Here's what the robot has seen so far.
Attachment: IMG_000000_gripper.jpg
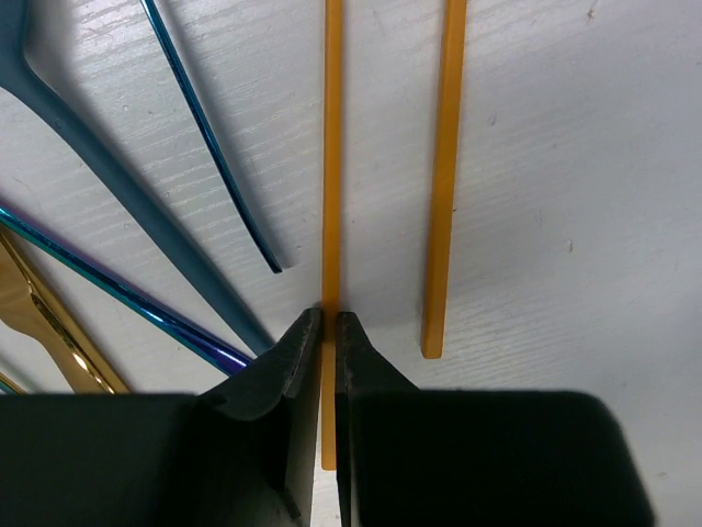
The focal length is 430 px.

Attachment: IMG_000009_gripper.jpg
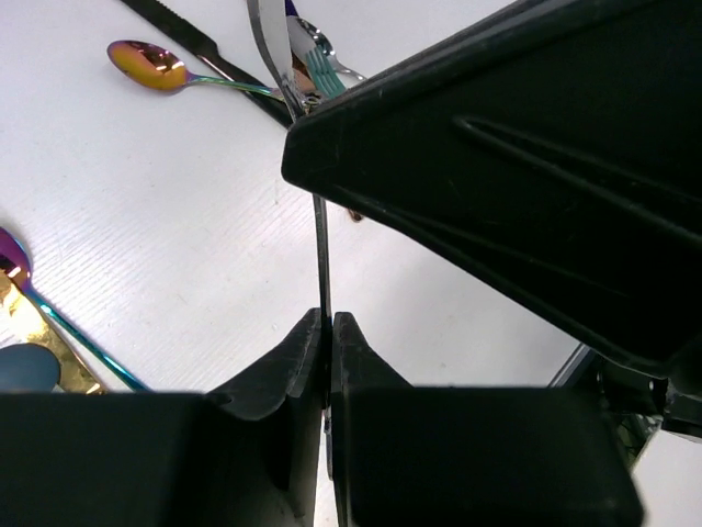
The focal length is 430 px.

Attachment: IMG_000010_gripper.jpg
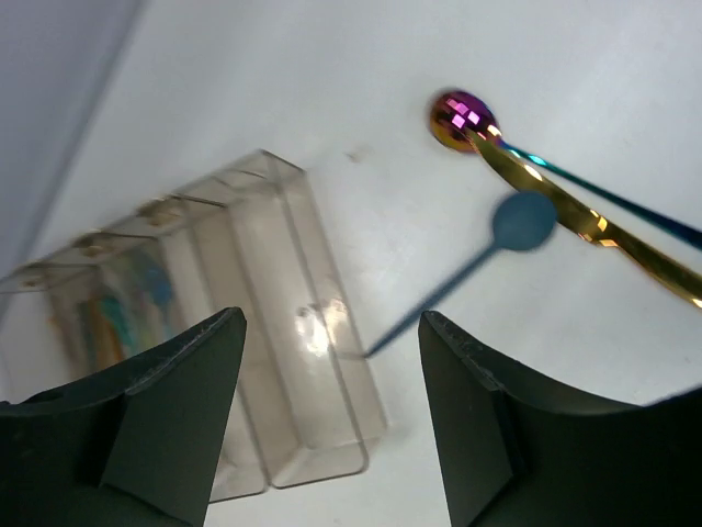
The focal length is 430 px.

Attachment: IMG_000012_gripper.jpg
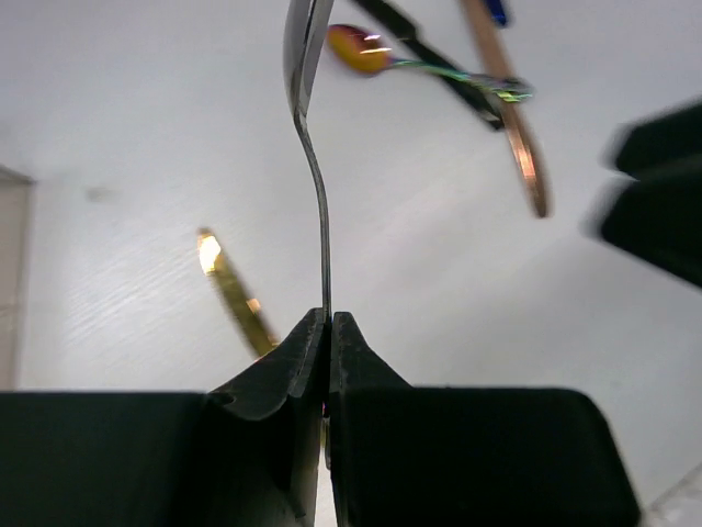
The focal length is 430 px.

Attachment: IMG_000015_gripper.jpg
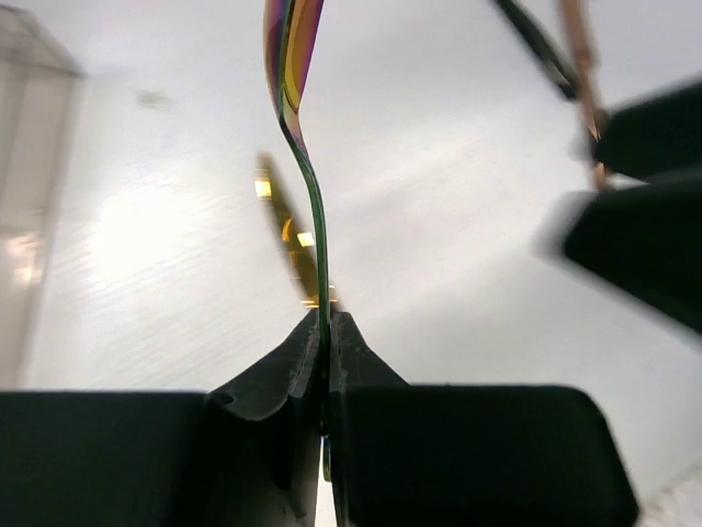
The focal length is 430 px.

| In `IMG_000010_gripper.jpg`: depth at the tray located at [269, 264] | 0.372 metres |
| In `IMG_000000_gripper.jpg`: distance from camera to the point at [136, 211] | 0.124 metres |
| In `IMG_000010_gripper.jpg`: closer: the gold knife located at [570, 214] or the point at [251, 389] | The gold knife located at [570, 214] |
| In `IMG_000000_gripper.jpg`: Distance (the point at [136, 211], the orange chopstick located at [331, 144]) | 0.060 metres |
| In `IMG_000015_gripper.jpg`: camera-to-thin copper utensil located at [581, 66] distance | 0.327 metres |
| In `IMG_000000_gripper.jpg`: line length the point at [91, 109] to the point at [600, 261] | 0.163 metres |
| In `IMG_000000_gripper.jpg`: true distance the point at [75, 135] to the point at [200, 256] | 0.046 metres |
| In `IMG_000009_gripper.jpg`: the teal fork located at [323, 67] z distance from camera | 0.350 metres |
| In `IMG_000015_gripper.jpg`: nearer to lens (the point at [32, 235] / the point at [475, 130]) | The point at [32, 235] |
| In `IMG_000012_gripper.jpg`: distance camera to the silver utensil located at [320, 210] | 0.319 metres |
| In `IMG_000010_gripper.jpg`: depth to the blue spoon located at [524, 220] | 0.301 metres |
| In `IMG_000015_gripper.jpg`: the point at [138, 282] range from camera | 0.280 metres |
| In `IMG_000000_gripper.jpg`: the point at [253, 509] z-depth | 0.062 metres |
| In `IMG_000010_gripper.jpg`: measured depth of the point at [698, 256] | 0.273 metres |
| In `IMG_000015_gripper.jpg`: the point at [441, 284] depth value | 0.312 metres |
